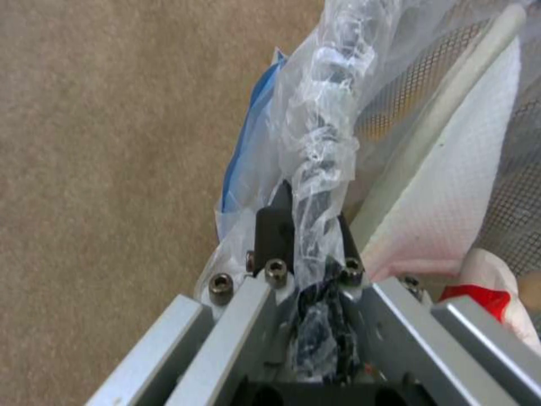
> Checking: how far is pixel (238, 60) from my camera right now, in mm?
approximately 527 millimetres
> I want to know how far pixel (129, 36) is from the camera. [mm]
approximately 452 millimetres
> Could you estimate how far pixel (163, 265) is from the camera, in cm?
approximately 38.9 centimetres
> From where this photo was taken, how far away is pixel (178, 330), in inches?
approximately 3.0 inches
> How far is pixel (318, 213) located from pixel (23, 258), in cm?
approximately 39.4 centimetres
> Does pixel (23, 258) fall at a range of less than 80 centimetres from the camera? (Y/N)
Y
